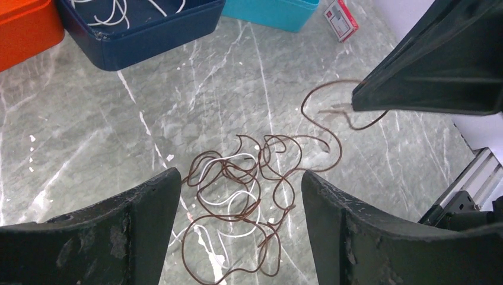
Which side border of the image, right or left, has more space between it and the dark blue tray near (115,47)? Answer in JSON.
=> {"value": "right"}
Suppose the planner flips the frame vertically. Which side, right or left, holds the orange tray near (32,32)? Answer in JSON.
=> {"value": "left"}
